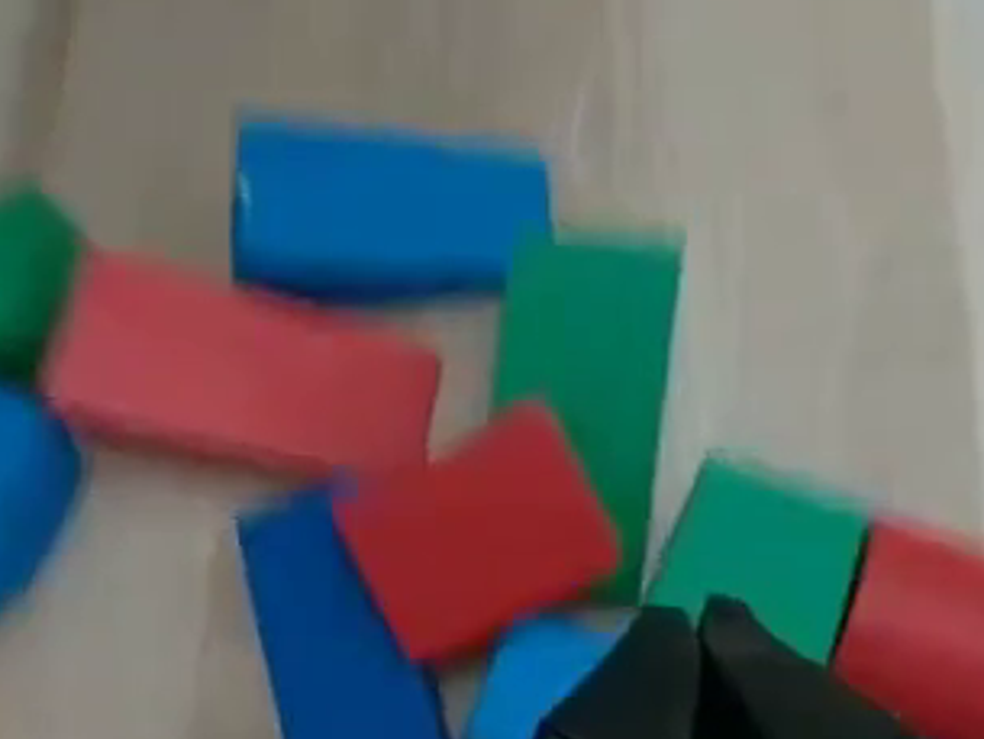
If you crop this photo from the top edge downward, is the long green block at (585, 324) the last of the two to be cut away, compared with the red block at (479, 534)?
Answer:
No.
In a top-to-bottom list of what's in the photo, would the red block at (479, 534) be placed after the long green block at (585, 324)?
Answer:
Yes.
